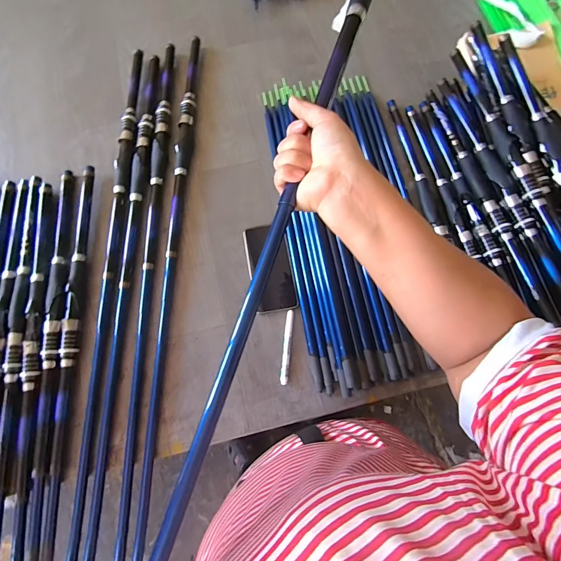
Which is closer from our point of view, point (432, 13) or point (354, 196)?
point (354, 196)

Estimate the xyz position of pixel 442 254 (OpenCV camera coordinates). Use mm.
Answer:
(136, -22, 290)

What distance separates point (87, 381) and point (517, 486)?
0.567 meters

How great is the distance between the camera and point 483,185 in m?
0.594

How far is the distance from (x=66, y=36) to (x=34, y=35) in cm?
7.0

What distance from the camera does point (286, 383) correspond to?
0.554m

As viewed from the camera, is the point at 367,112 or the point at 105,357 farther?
the point at 367,112

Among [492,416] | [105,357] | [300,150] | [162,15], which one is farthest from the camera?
[162,15]

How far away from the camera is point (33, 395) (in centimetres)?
53.4

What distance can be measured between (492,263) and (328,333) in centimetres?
30.2

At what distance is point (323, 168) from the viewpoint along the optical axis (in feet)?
0.979

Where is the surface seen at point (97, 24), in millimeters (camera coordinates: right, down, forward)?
(-415, -581, 777)

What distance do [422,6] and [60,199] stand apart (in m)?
0.900

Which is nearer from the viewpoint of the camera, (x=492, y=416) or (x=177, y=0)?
(x=492, y=416)

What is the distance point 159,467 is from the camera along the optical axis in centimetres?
121.0

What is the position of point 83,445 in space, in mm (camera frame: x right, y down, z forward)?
(-301, 251, 523)

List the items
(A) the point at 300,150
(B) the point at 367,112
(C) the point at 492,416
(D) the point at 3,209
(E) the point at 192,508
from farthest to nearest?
(E) the point at 192,508 → (B) the point at 367,112 → (D) the point at 3,209 → (A) the point at 300,150 → (C) the point at 492,416

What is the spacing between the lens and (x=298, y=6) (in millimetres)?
801

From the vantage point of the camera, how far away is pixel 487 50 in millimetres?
623

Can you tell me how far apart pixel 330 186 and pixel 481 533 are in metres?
0.252

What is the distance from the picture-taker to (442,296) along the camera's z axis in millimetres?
288

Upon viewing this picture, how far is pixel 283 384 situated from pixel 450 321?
1.061ft

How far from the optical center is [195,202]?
0.648 metres
